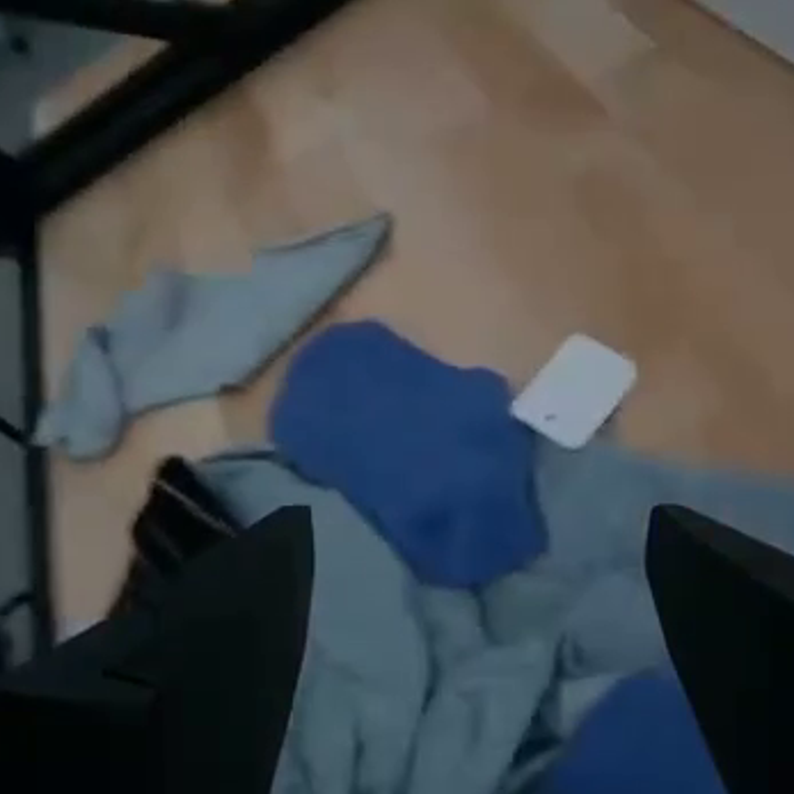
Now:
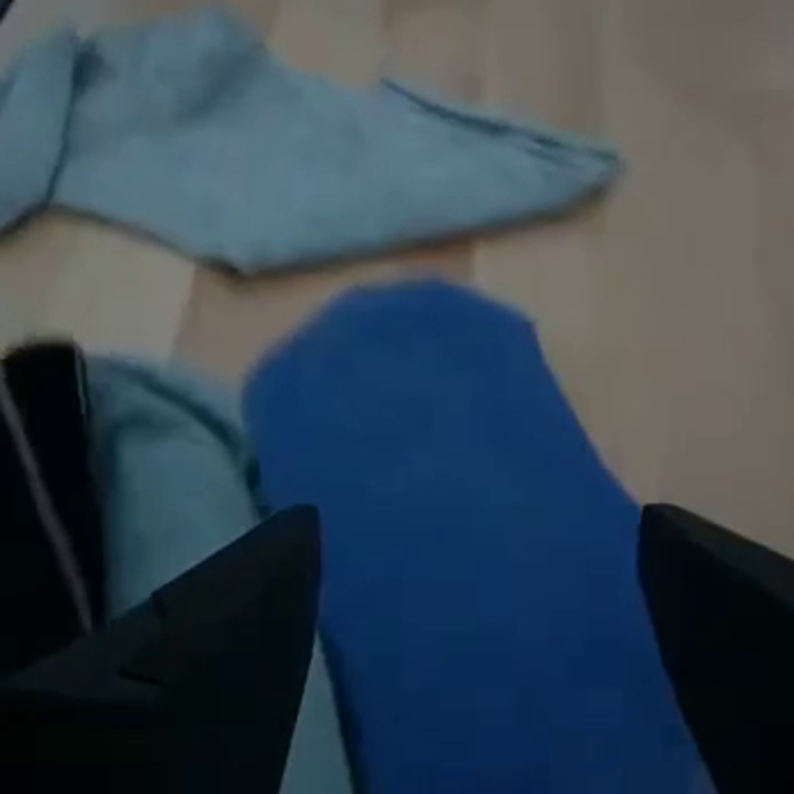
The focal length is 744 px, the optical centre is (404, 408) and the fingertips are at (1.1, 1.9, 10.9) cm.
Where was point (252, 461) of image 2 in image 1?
[290, 461]
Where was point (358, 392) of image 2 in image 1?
[319, 400]
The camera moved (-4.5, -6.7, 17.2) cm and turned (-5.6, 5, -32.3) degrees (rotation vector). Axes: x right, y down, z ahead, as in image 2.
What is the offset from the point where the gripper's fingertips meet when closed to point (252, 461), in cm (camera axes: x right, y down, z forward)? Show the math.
Match in image 1: (290, 461)
Lens distortion: small
Without the rotation = (290, 461) rotated by (5.6, -5, 32.3) degrees = (235, 304)
Shift in y = 304 - 461 = -157 px
Pixels from centre = 304 - 408 = -104 px
Depth = (focal length * move down - pixels from centre * move ahead) / shift = (744 * (-6.7) - (-104) * 17.2) / (-157) = (-4984.8 - (-1788.8)) / (-157) = -3196 / (-157) = 20.4 cm
Right of the camera = (x - centre x) * depth / focal length = (252 - 404) * 20.4 / 744 = -4.2 cm
Down from the camera = (y - centre y) * depth / focal length = (461 - 408) * 20.4 / 744 = 1.5 cm
From the fingertips = (right, down, depth) - fingertips = (-4.2, 1.5, 20.4) - (1.1, 1.9, 10.9) = (-5.3, -0.4, 9.5) cm
Between the fingers? no
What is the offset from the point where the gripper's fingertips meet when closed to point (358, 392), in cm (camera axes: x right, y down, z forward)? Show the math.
Match in image 1: (319, 400)
Lens distortion: small
Without the rotation = (319, 400) rotated by (5.6, -5, 32.3) degrees = (293, 267)
Shift in y = 267 - 392 = -125 px
Pixels from centre = 267 - 408 = -141 px
Depth = (focal length * move down - pixels from centre * move ahead) / shift = (744 * (-6.7) - (-141) * 17.2) / (-125) = (-4984.8 - (-2425.2)) / (-125) = -2559.6 / (-125) = 20.5 cm
Right of the camera = (x - centre x) * depth / focal length = (358 - 404) * 20.5 / 744 = -1.3 cm
Down from the camera = (y - centre y) * depth / focal length = (392 - 408) * 20.5 / 744 = -0.4 cm
From the fingertips = (right, down, depth) - fingertips = (-1.3, -0.4, 20.5) - (1.1, 1.9, 10.9) = (-2.4, -2.3, 9.6) cm
Between the fingers? no
